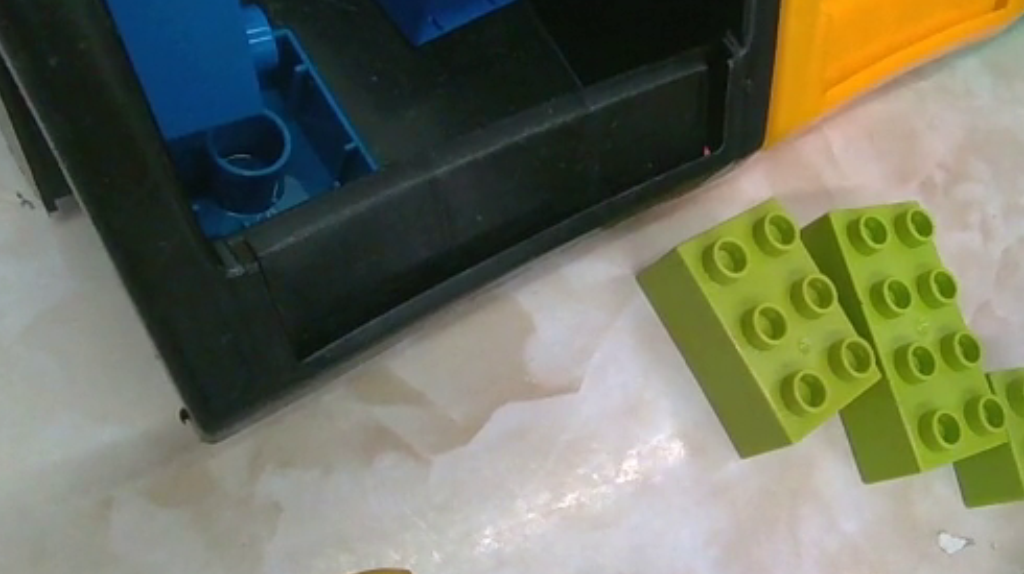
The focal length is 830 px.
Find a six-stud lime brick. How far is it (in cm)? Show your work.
Location: (757, 324)
Edge pixels: (707, 234), (819, 425)
Apparent size = sqrt((819 - 707)^2 + (425 - 234)^2) = 221 px
Physical size ≈ 4.7 cm
Distance = focal length * physical size / apparent size = 830 * 4.7 / 221 = 17.7 cm
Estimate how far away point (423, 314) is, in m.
0.132
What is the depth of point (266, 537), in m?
0.139
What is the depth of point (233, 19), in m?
0.111
